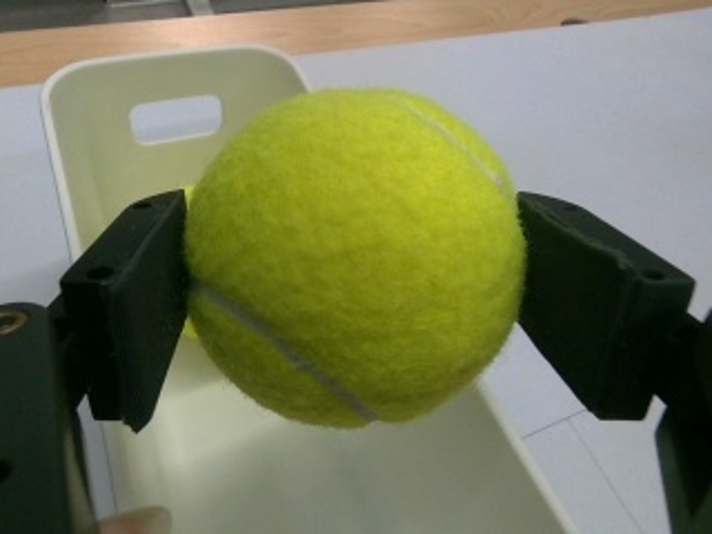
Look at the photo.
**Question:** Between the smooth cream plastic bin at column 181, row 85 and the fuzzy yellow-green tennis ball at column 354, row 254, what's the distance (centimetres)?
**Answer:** 16.1

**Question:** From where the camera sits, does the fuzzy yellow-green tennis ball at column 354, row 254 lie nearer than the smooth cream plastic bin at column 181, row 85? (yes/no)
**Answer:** Yes.

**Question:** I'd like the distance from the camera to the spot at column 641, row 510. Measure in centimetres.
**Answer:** 21.7

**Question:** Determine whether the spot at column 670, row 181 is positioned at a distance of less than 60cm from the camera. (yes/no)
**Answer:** Yes.

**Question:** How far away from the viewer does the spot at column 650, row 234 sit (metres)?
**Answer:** 0.320

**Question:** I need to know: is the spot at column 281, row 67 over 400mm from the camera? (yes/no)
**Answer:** No.

